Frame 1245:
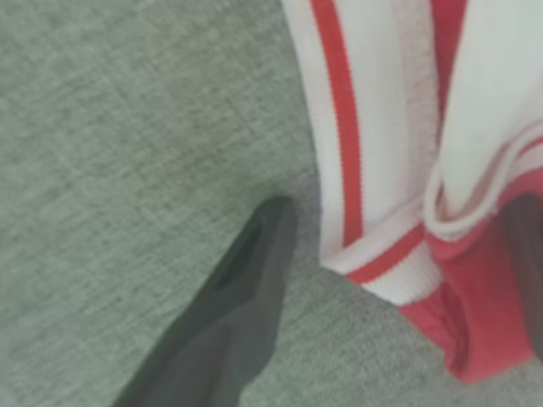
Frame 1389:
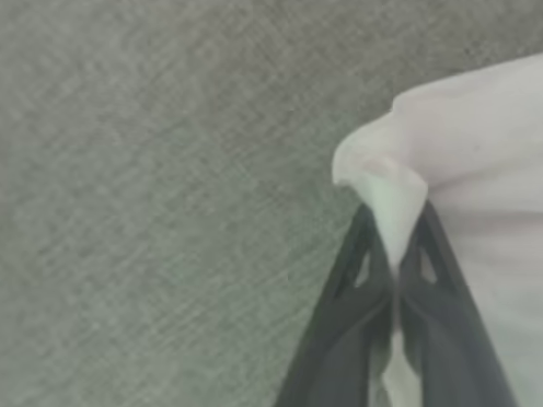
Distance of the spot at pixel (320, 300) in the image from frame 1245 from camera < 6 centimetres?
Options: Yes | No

No

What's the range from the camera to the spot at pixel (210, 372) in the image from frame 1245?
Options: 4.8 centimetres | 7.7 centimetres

7.7 centimetres

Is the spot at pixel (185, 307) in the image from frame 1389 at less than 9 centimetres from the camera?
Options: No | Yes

No

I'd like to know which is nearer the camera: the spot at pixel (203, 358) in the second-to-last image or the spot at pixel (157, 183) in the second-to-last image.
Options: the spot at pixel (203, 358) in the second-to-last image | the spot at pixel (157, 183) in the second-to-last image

the spot at pixel (203, 358) in the second-to-last image

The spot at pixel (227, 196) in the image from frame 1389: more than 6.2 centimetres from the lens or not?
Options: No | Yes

Yes

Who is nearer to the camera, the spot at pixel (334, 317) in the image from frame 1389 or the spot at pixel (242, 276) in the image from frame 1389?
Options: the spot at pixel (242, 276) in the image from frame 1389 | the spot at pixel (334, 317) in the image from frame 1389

the spot at pixel (334, 317) in the image from frame 1389

